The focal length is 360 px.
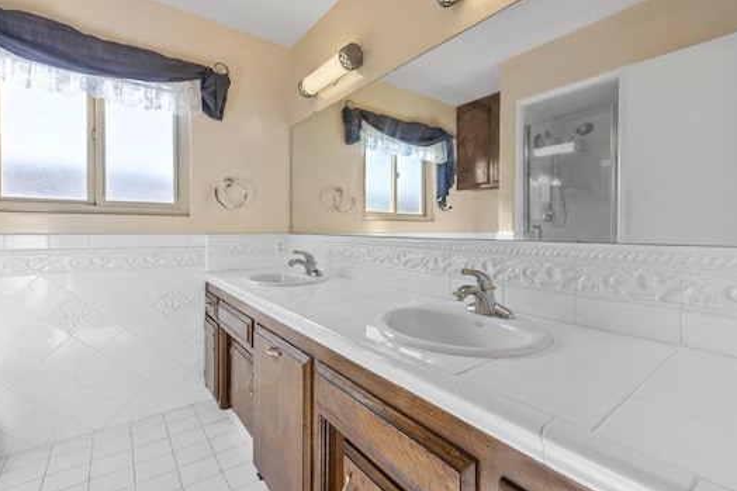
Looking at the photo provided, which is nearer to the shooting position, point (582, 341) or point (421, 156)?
point (582, 341)

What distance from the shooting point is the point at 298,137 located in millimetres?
2424

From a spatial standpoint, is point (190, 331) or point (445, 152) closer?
point (445, 152)

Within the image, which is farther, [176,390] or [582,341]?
[176,390]

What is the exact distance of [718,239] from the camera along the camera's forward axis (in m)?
0.70

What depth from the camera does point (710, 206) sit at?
2.32ft

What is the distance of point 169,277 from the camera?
216cm

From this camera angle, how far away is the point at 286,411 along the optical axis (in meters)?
1.18

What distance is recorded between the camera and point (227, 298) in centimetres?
184

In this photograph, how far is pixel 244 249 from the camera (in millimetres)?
2342

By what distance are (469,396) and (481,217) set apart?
786 mm

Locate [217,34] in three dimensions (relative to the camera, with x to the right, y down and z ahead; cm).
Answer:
(-93, -132, 225)

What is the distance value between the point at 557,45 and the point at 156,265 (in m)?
2.20

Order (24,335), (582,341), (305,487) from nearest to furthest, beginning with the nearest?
(582,341) → (305,487) → (24,335)

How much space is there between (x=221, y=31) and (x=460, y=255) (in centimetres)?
211

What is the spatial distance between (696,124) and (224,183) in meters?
2.27

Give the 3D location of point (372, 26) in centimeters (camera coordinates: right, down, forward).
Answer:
(2, -108, 171)

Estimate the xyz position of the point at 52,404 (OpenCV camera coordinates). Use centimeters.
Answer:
(-154, 77, 192)

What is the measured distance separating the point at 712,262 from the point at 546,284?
1.22 feet

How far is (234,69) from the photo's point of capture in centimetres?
231

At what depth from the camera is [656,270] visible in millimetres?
777

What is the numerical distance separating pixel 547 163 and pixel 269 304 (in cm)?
101

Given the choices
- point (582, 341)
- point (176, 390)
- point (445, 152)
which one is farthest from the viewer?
point (176, 390)
